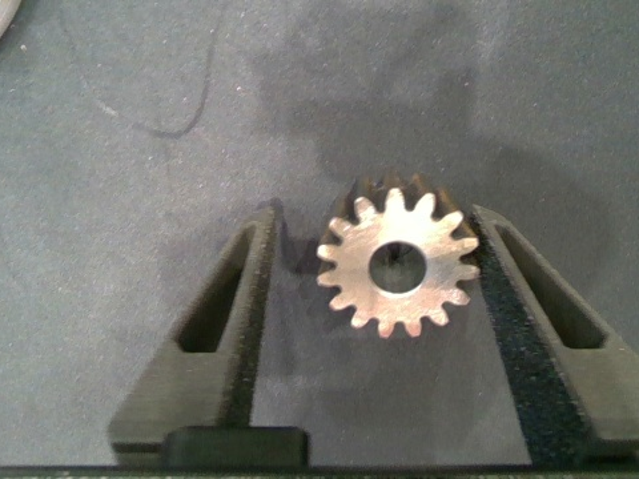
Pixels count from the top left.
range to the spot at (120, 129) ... 13.1 cm
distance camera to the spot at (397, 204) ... 10.1 cm
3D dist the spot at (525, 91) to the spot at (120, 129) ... 11.7 cm
